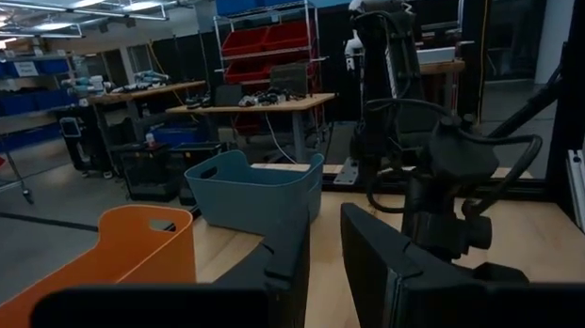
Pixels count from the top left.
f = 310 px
How far away from the viewer does pixel (144, 8) sit in m?
Answer:
5.01
What's the as-the-crow-flies distance from pixel (506, 239) to pixel (106, 132) in m?
Answer:
3.83
Along the viewing direction, how far away is pixel (506, 239) in m?
Answer:
0.50
Compare the depth of pixel (171, 30) and pixel (259, 148); which is closer to the camera?
Answer:
pixel (259, 148)
Please report the distance between the lens and pixel (106, 132). Measure in m.
Answer:
3.41
